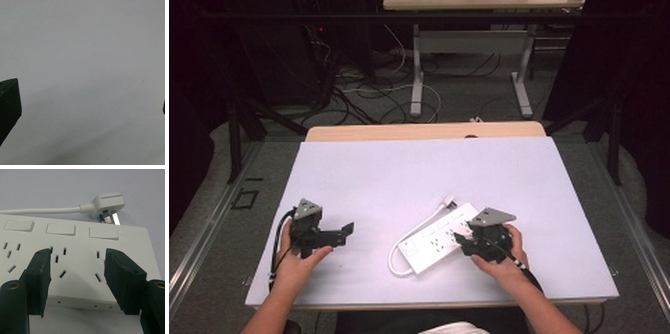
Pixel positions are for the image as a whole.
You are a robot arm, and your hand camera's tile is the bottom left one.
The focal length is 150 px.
The plug at (x=107, y=205) — depth?
A) 0.17 meters B) 0.04 meters C) 0.36 meters D) 0.08 meters

A)

From where this photo was taken, how far away is the power strip at (x=27, y=254)?
A) 0.13 meters B) 0.04 meters C) 0.07 meters

A)

Which is nearer in depth, the point at (x=115, y=226) or the point at (x=46, y=247)?
A) the point at (x=46, y=247) B) the point at (x=115, y=226)

A)

Find the distance between the point at (x=43, y=243) and the camera.
A) 0.10 meters B) 0.14 meters C) 0.29 meters D) 0.20 meters

B)

Camera-to-point at (x=33, y=265) range?
A) 0.07 meters B) 0.13 meters

A)

Which is closer to the camera if you compare the point at (x=109, y=210) and the point at (x=67, y=221)?
A) the point at (x=109, y=210) B) the point at (x=67, y=221)

B)

What's the camera depth reading for the point at (x=99, y=313)?
A) 0.05 meters B) 0.08 meters C) 0.14 meters

C)

